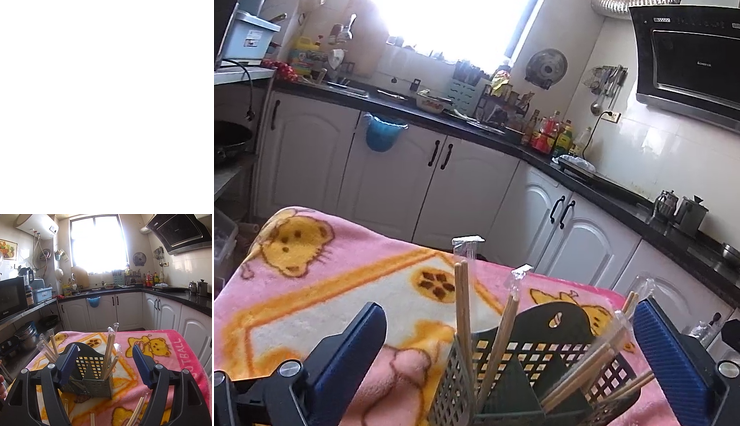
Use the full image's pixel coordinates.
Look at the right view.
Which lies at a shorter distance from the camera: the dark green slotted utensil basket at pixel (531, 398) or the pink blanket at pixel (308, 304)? The dark green slotted utensil basket
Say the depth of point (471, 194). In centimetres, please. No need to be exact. 154 centimetres
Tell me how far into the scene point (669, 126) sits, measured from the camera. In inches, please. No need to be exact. 54 inches
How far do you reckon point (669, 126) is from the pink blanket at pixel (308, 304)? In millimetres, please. 1720 millimetres
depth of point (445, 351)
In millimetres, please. 342 millimetres
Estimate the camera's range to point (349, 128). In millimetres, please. 1179 millimetres
